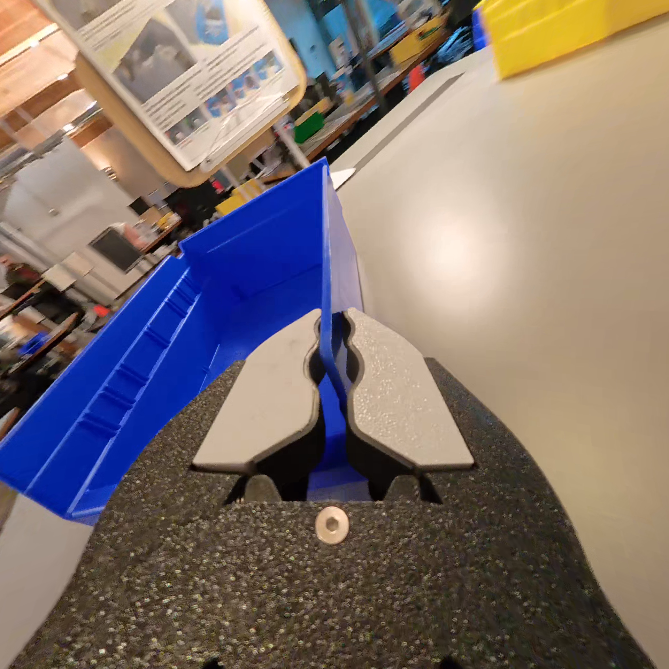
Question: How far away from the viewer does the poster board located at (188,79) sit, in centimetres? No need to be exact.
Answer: 49 cm

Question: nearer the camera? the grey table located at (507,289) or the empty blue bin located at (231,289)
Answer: the grey table

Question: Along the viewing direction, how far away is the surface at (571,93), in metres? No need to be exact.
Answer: 0.32 m

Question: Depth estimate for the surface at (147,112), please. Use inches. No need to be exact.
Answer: 19 in

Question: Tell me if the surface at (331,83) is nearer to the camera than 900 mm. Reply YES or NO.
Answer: NO

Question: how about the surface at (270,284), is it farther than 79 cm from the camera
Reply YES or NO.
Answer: NO

